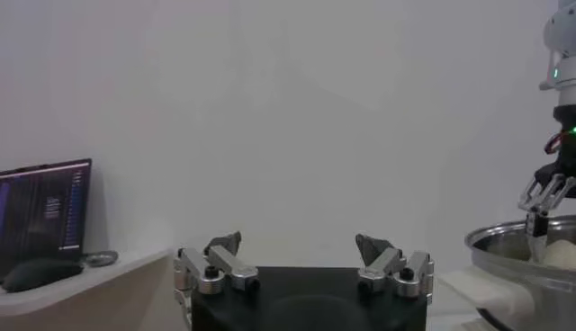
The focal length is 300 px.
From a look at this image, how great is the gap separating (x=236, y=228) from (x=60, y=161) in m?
0.511

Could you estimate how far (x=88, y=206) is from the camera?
0.759 meters

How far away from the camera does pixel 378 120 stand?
670 mm

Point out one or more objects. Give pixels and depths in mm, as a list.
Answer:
- laptop (44,207): 733 mm

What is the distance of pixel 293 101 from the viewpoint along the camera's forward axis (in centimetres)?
69.7

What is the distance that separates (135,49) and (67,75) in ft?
0.668

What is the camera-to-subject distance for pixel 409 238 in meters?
0.653

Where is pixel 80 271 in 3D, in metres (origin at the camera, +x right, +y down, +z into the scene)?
(-0.375, 0.187, 0.526)

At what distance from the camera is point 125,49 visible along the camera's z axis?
761mm

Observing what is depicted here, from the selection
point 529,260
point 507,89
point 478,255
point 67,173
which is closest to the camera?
point 478,255

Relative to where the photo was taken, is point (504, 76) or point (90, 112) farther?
point (90, 112)

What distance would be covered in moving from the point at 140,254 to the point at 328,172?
461mm

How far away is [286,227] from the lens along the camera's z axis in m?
0.691

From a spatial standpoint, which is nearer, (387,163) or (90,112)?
(387,163)

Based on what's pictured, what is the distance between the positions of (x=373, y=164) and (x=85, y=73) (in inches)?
30.49

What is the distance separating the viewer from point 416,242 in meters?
0.651

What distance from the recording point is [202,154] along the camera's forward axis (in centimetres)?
72.3

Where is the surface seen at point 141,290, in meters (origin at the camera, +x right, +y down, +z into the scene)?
(-0.372, 0.312, 0.739)
